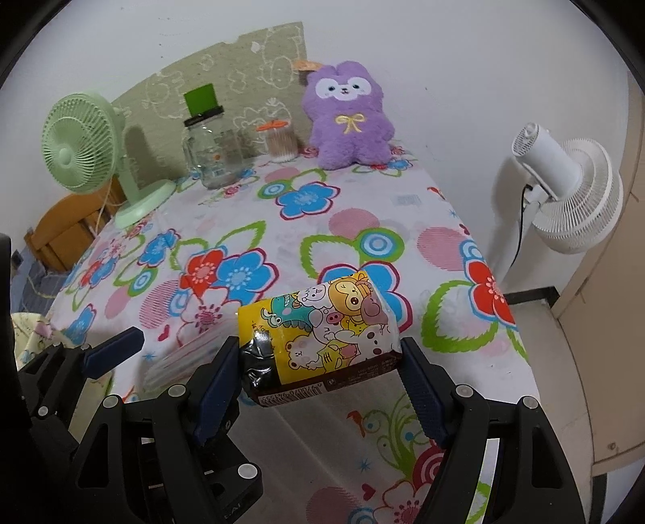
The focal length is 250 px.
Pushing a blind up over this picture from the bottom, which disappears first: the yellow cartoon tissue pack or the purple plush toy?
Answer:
The yellow cartoon tissue pack
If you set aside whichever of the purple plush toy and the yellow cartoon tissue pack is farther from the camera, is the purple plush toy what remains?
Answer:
No
